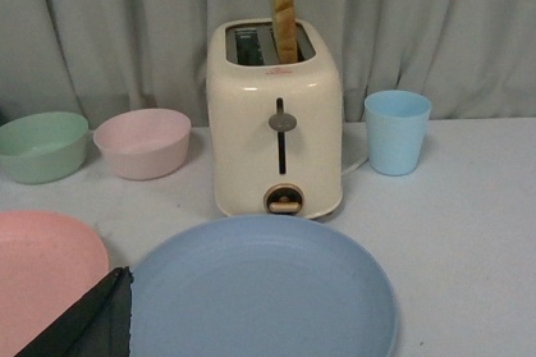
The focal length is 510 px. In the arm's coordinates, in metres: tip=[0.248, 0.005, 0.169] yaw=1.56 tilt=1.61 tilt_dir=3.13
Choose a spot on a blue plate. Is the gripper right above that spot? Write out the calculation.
Blue plate: at (251, 324)
Where the gripper would land: below the picture
Error right in the picture ≈ -0.038 m
Error up in the picture ≈ 0.228 m
Picture right, in the arm's axes = (cos(yaw), sin(yaw)) = (cos(1.56), sin(1.56)) = (0.011, 1.000)
Picture up, in the arm's axes = (-sin(yaw), cos(yaw)) = (-1.000, 0.011)
Move = error right × picture right + error up × picture up = -0.038 × (0.011, 1.000) + 0.228 × (-1.000, 0.011) = (-0.228, -0.035) m
Target = tip + move = (0.248, 0.005) + (-0.228, -0.035) = (0.020, -0.030) m
Distance to move = √((-0.228)² + (-0.035)²) = 0.231 m
Lined up (within 0.02 m)? 0.231 ≥ 0.02, so no
